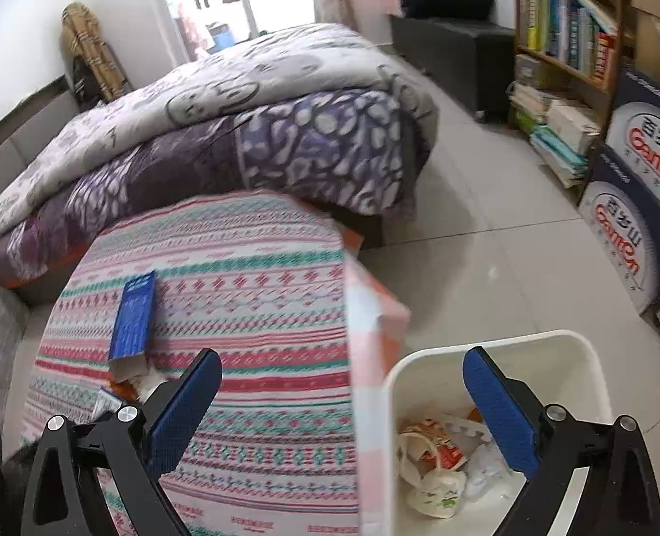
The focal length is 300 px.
Query: Distance from the spot at pixel (212, 373) to the spot at pixel (386, 27) (millimeters)? A rough figure will do.
Result: 2531mm
Query: Distance from the spot at pixel (418, 283) to the spot at pixel (586, 391) (millimeters)? A rough figure will do.
Result: 430mm
Query: Distance from the spot at pixel (233, 505) to the spot at pixel (408, 268) (millimeters)? A rough figure will do.
Result: 558mm
Query: Which has the larger depth value, the spot at pixel (418, 283) or the spot at pixel (447, 94)?
Result: The spot at pixel (447, 94)
Query: What's nearer the camera in this picture, the spot at pixel (233, 505) or the spot at pixel (212, 373)?
Result: The spot at pixel (212, 373)
Query: Distance of the spot at pixel (586, 391) from the lens (millimeters)? A rough figure will do.
Result: 198mm
Query: I need to know which is nearer the camera, the spot at pixel (408, 268) or the spot at pixel (386, 27).
Result: The spot at pixel (408, 268)
